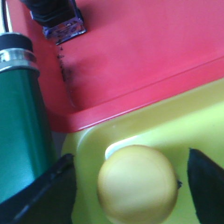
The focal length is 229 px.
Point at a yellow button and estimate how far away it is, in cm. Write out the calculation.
Position in the image: (138, 184)
Endpoints: (97, 184), (179, 184)
Apparent span = 179 − 97 = 82 px
Physical span ≈ 3.9 cm
Depth = focal length × physical span / apparent span = 229 × 3.9 / 82 = 10.9 cm
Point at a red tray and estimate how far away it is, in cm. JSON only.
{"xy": [168, 51], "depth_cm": 20.7}
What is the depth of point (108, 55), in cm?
21.6
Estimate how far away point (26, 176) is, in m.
0.126
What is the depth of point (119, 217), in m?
0.104
